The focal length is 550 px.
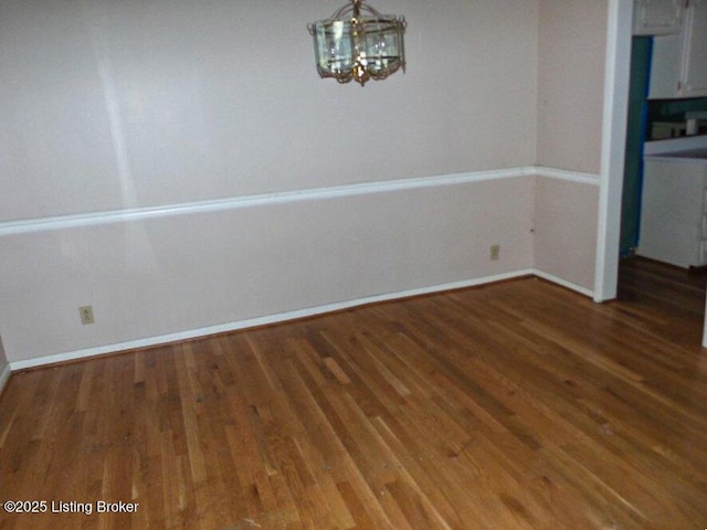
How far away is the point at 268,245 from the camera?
12.2 ft

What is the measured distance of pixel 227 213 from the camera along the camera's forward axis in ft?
11.8

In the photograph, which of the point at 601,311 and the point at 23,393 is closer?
the point at 23,393

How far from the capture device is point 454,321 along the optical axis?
3.70 metres

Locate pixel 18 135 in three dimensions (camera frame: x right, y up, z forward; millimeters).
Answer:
(-1877, 727, 3090)

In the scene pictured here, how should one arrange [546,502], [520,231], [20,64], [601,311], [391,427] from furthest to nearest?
[520,231] → [601,311] → [20,64] → [391,427] → [546,502]

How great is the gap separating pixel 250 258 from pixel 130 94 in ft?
4.04

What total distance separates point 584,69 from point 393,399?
254cm

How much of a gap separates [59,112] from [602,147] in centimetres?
334

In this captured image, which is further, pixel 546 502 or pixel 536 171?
pixel 536 171

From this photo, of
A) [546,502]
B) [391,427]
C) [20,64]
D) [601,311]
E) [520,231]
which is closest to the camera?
[546,502]

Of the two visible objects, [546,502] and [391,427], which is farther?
[391,427]

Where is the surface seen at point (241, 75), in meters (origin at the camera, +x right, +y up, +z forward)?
(-0.70, 1.17, 3.42)

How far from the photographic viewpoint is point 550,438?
237 cm

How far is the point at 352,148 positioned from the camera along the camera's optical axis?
12.4ft

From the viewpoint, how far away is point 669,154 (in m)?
4.64

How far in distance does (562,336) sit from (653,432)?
1.03 metres

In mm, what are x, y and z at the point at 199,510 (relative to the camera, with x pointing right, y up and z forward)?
(-583, -929, 2086)

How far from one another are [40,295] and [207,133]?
140 cm

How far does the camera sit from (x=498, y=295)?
13.5 ft

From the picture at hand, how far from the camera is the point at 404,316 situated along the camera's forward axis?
3.84 metres

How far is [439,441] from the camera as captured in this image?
95.0 inches

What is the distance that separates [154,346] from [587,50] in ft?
11.3
